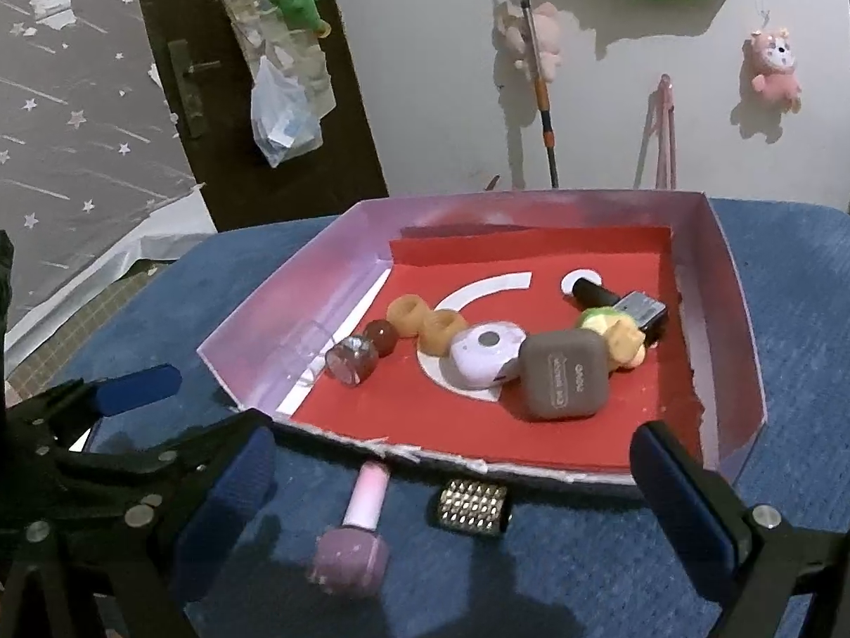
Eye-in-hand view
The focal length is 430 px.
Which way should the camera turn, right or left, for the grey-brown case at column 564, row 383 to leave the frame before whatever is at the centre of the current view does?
left
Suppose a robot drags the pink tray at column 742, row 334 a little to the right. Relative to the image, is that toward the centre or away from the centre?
away from the centre
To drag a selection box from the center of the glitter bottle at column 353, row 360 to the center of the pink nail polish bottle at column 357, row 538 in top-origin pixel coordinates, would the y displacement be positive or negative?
positive
